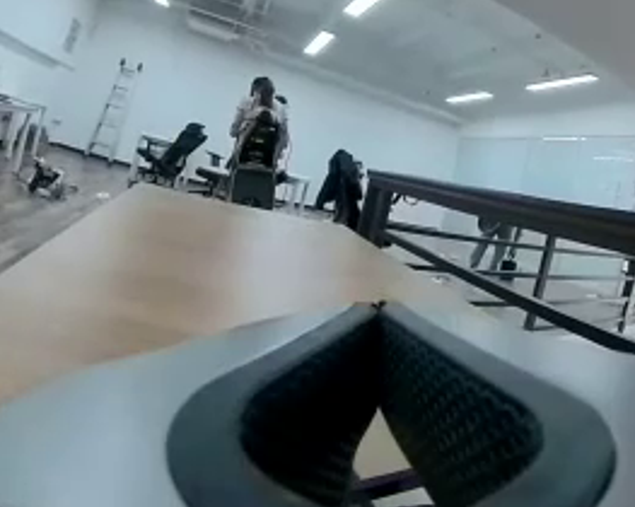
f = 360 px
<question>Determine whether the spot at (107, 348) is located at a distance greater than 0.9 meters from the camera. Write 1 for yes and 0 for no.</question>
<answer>0</answer>
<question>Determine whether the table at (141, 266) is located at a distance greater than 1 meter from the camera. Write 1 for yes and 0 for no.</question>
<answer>0</answer>
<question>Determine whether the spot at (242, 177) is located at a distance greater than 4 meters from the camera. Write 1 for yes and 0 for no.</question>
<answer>0</answer>
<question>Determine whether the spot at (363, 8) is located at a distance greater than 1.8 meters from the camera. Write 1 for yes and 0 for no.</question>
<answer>1</answer>
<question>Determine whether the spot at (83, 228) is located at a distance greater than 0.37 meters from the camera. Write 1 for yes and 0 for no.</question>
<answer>1</answer>
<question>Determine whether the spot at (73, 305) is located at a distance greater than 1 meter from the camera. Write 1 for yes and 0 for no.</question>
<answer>0</answer>
